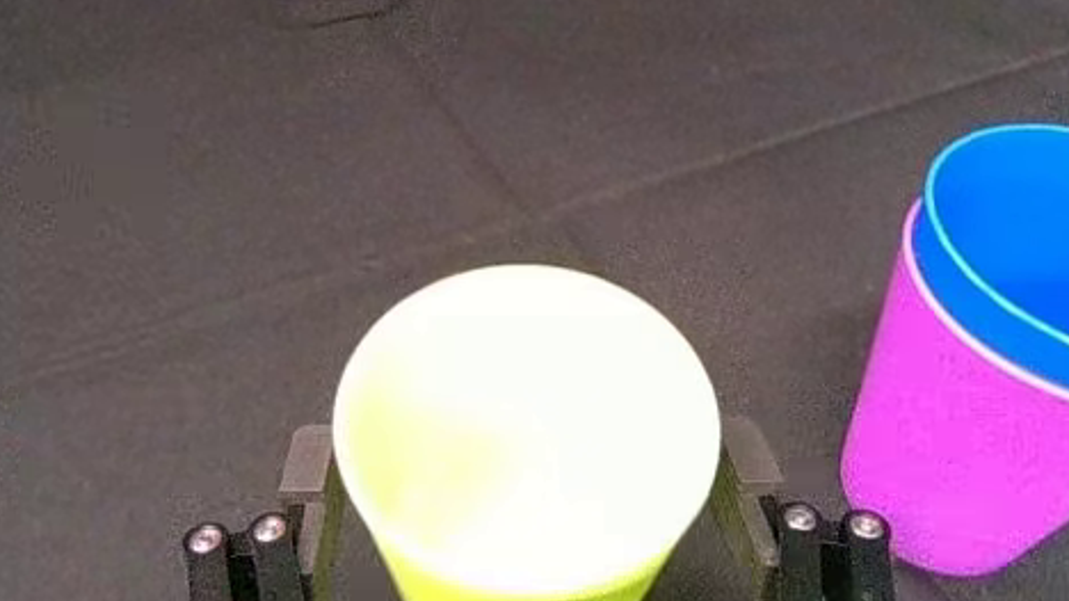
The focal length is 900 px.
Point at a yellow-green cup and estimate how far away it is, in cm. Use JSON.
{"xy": [537, 405], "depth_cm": 17.8}
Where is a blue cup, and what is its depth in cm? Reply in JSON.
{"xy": [1049, 241], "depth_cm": 19.7}
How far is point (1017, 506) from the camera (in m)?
0.179
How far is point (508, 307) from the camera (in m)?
0.173
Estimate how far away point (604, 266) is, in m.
0.285
